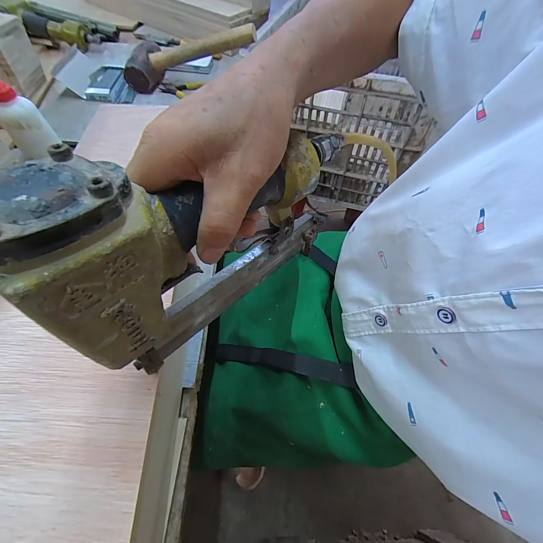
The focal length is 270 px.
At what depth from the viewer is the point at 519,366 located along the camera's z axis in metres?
0.159

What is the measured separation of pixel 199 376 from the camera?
329mm

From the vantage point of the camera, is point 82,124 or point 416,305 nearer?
point 416,305

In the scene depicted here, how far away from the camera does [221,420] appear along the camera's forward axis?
36.4 cm

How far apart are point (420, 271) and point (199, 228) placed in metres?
0.171

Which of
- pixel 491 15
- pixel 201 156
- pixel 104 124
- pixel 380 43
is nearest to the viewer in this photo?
pixel 201 156

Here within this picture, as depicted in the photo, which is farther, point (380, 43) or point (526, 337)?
point (380, 43)

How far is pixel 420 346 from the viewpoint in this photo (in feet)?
0.730

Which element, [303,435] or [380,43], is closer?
[380,43]

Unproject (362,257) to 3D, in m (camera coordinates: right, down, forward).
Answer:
(0.091, -0.014, 0.274)

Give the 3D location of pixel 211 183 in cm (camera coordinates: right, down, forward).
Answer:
(-3.2, -4.7, 14.4)

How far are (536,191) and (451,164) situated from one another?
0.066m

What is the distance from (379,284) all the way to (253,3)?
0.816m

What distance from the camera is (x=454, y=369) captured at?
20.2 centimetres

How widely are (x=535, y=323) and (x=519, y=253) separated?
4.0 centimetres

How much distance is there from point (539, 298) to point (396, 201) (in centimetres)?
12.9

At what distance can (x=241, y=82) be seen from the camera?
0.136m

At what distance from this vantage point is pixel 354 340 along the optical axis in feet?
0.954

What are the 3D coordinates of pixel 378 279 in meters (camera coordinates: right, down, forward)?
(0.102, 0.008, 0.262)

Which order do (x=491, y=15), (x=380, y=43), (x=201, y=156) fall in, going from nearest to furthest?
(x=201, y=156) → (x=491, y=15) → (x=380, y=43)

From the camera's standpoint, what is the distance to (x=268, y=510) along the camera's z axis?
2.471 feet

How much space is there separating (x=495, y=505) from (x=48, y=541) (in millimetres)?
286

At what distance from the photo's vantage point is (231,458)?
0.379 metres
